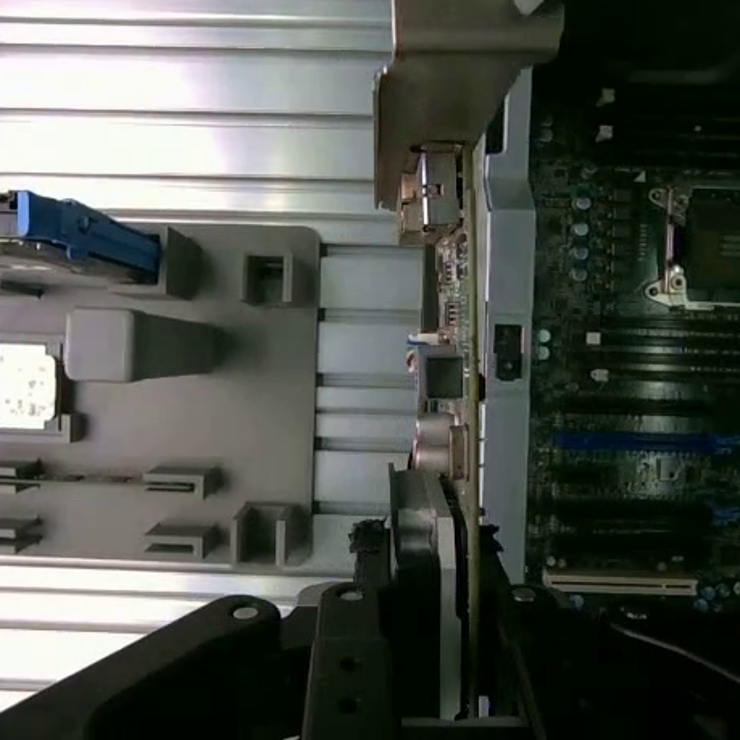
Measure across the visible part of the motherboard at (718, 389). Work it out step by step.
Physical size ≈ 30.6 cm
Edges: (716, 609), (722, 89)
Size in the image = √((722 - 716)² + (609 - 89)²) = 520 px
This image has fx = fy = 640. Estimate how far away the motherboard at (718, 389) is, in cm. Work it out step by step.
Distance from the camera = focal length · physical size / size in the image = 640 · 30.6 / 520 = 37.7 cm
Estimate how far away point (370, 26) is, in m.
0.388
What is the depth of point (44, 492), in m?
0.389
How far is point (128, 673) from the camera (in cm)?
8.4
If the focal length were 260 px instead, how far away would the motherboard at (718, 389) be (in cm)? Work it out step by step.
Distance from the camera = focal length · physical size / size in the image = 260 · 30.6 / 520 = 15.3 cm
